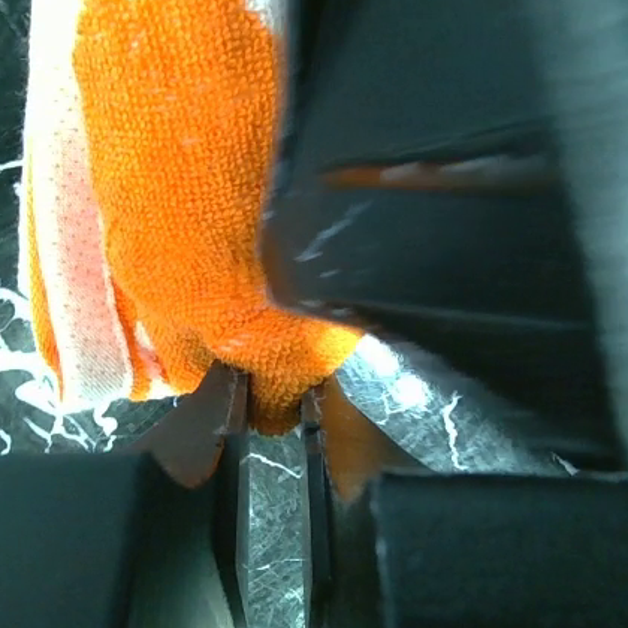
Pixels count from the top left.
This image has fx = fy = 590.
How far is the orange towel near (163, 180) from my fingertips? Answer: 6.1 centimetres
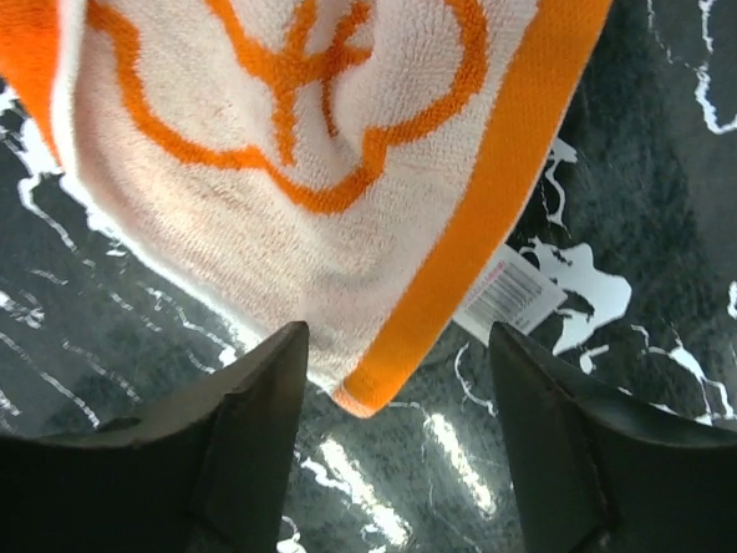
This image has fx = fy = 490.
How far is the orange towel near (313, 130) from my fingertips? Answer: 6.5 centimetres
